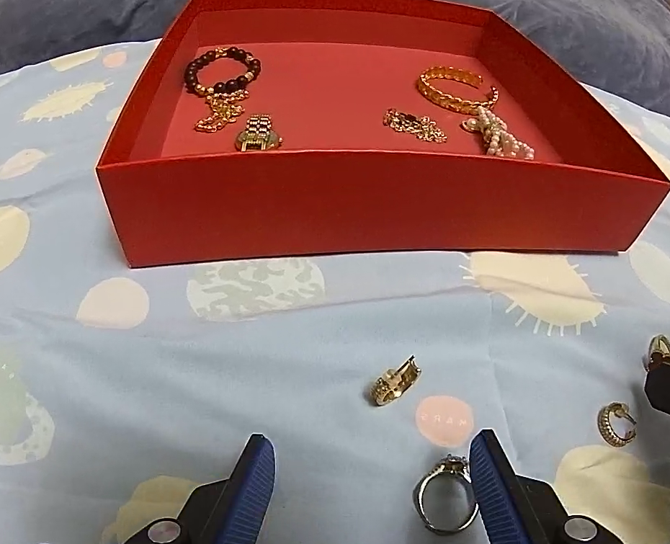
- I want to know how far the spot at (x=493, y=164) is from the camera. Give it in centimeters. No need to be exact. Leave out the unit.
= 15
- Which sits closer to the camera, the spot at (x=63, y=357) or the spot at (x=526, y=243), in this frame?
= spot at (x=63, y=357)
- Distance of the spot at (x=454, y=385) from the lens? Give it in centimeters. No need to be exact. Leave out the unit.
= 15
- Seen from the camera, which is farther off, the spot at (x=133, y=102) or the spot at (x=380, y=43)?
= spot at (x=380, y=43)
- Checking: how far is the spot at (x=593, y=329) from my camera right now? Give it in centimeters. No need to be exact. Leave out the unit.
= 17
